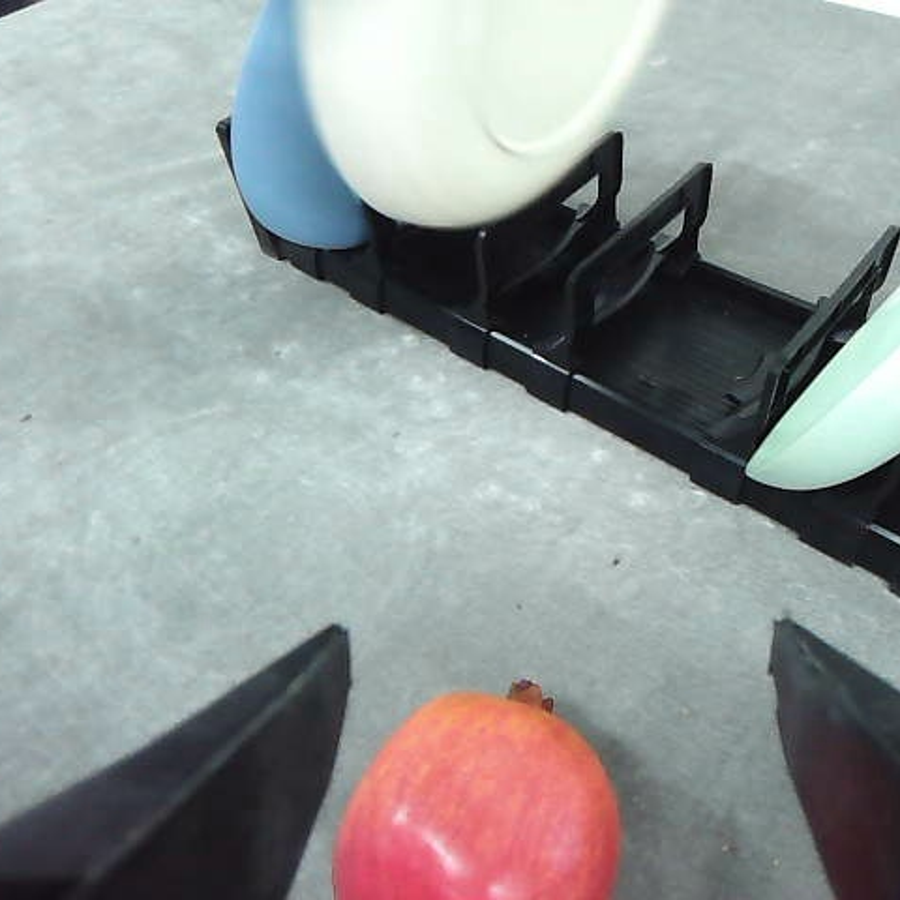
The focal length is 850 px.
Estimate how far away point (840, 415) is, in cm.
23.6
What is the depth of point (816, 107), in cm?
56.2
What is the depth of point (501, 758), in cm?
22.2
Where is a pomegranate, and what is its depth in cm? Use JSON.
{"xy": [479, 797], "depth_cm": 21.4}
